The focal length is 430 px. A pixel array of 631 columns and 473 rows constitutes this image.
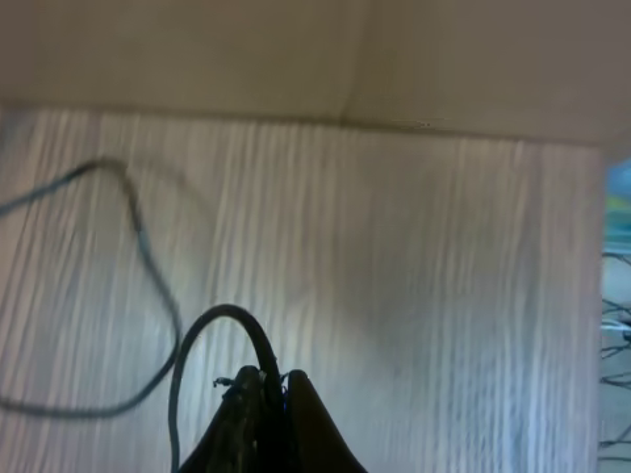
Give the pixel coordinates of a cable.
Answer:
[195, 326]

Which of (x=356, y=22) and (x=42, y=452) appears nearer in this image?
(x=356, y=22)

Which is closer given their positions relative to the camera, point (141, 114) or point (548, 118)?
point (548, 118)

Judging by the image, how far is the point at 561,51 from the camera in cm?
19.6

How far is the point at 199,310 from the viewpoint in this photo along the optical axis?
0.929 feet

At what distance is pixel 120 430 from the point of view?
27.4cm

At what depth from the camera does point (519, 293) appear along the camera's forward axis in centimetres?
29.4

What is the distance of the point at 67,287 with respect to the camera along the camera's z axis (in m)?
0.280

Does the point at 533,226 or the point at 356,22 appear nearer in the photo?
the point at 356,22

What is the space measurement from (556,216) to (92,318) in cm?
32.2

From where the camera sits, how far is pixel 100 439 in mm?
273

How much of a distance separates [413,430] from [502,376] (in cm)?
6.9

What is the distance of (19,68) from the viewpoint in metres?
0.235

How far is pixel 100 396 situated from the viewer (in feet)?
0.903

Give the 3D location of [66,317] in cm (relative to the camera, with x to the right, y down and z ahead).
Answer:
(-17.0, 5.5, 27.8)

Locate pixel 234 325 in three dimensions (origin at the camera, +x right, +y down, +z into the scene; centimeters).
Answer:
(-5.5, 5.9, 28.3)

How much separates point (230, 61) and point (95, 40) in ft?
0.221

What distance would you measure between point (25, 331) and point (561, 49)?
1.147 ft
